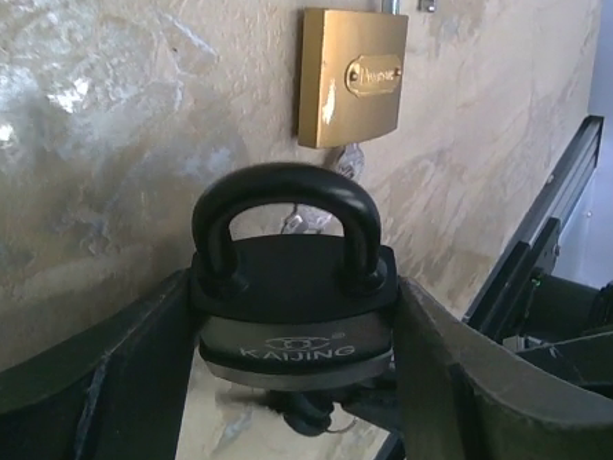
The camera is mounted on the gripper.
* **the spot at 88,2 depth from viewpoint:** 4.6 in
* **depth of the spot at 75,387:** 3.0 in
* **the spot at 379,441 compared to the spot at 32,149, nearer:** the spot at 32,149
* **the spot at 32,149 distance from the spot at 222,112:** 2.2 in
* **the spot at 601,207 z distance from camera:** 28.8 in
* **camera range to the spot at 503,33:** 12.7 in
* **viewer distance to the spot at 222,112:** 6.2 in
